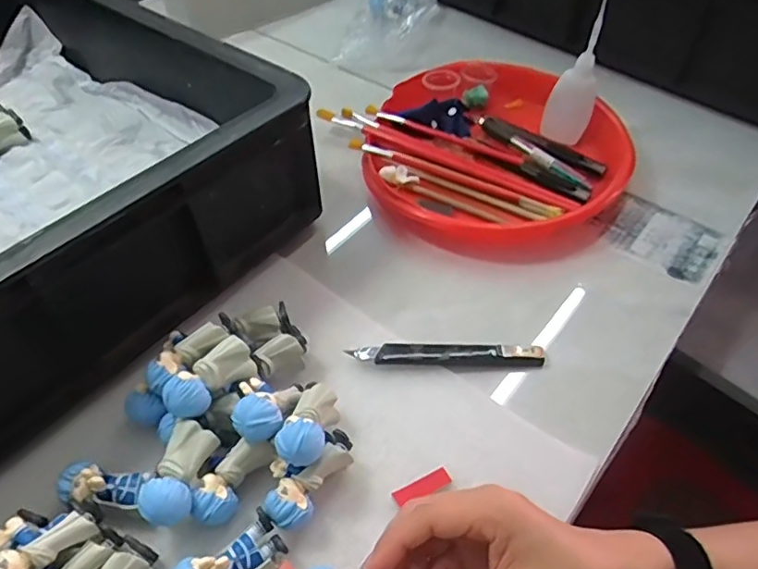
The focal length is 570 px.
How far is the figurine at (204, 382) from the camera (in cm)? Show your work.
Edge pixels: (167, 410), (250, 350)
Physical size parallel to the image plane ≈ 6.2 cm
Size in pixels = sqrt((250 - 167)^2 + (410 - 350)^2) = 102 px
Depth = focal length * physical size / size in pixels = 570 * 6.2 / 102 = 34.6 cm
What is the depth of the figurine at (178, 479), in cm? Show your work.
Edge pixels: (199, 423), (154, 526)
Physical size parallel to the image plane ≈ 6.5 cm
Size in pixels = sqrt((199 - 154)^2 + (526 - 423)^2) = 112 px
Depth = focal length * physical size / size in pixels = 570 * 6.5 / 112 = 33.1 cm
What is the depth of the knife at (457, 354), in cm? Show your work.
Edge pixels: (345, 353), (545, 357)
Physical size parallel to the image plane ≈ 14.6 cm
Size in pixels = sqrt((545 - 345)^2 + (357 - 353)^2) = 200 px
Depth = focal length * physical size / size in pixels = 570 * 14.6 / 200 = 41.6 cm
